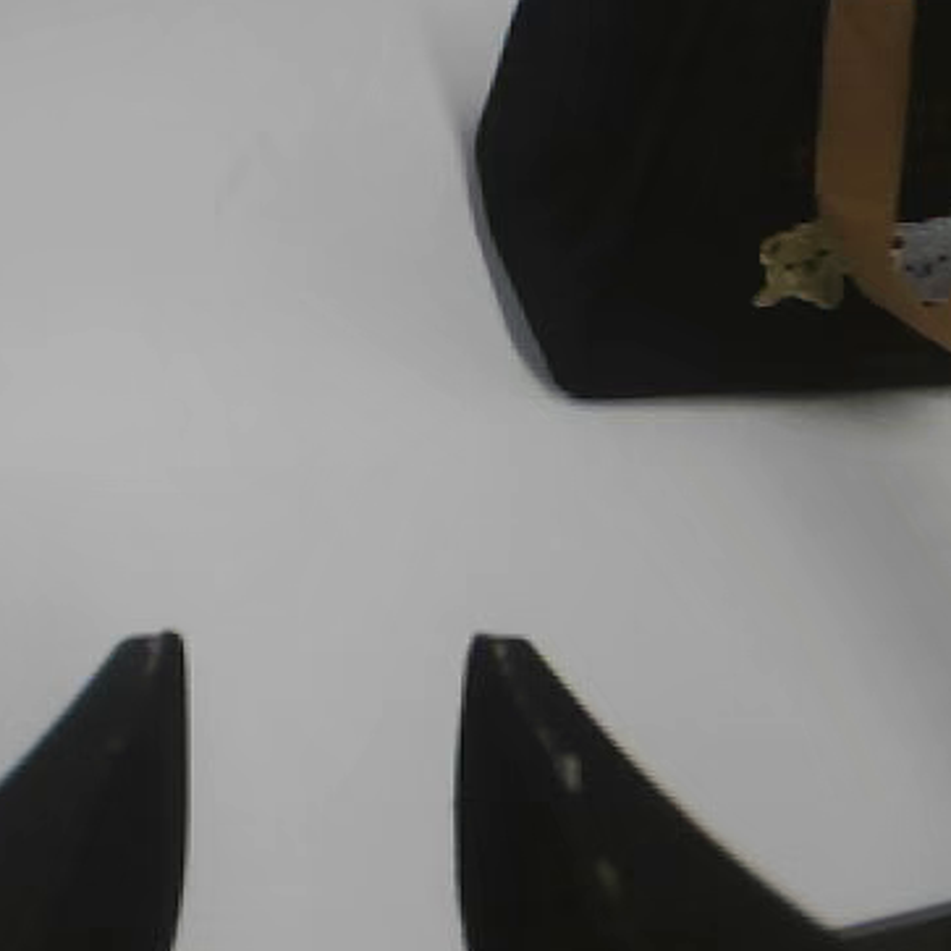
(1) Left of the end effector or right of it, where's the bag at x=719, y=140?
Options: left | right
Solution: right
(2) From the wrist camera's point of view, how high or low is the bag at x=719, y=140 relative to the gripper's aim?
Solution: 19 mm up
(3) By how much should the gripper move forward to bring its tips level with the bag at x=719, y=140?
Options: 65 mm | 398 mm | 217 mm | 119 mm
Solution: 217 mm
